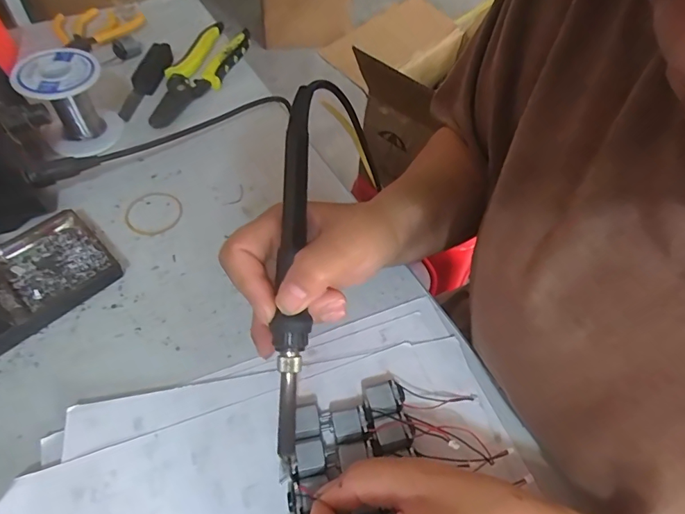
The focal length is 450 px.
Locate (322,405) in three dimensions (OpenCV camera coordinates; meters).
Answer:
(-0.013, 0.093, 0.280)

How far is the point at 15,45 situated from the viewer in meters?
0.480

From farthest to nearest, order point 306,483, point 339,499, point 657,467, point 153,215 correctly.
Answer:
point 153,215 > point 306,483 > point 339,499 > point 657,467

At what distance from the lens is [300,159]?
0.815 feet

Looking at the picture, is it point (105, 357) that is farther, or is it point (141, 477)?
point (105, 357)

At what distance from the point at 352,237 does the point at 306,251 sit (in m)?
0.028

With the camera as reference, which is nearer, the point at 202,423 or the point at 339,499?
the point at 339,499

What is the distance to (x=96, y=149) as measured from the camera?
0.394m

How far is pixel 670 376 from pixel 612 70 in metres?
0.132

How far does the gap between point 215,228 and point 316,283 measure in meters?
0.160

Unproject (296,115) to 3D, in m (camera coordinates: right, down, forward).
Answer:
(-0.026, -0.079, 0.250)

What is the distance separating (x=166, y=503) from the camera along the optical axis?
24.4cm

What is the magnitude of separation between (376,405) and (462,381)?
62mm

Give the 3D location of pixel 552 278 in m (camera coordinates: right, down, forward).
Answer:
(0.101, 0.011, 0.215)

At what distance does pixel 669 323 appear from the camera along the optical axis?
0.177 metres

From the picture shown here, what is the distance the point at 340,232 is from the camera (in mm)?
243

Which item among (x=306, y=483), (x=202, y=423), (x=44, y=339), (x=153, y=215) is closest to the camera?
(x=306, y=483)

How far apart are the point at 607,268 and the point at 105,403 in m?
0.283

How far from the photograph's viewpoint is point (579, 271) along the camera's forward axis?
0.207 metres

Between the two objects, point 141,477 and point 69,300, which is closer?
point 141,477

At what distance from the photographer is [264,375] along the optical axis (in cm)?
28.8

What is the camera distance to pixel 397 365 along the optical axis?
29.5cm

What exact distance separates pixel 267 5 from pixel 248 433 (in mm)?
1679
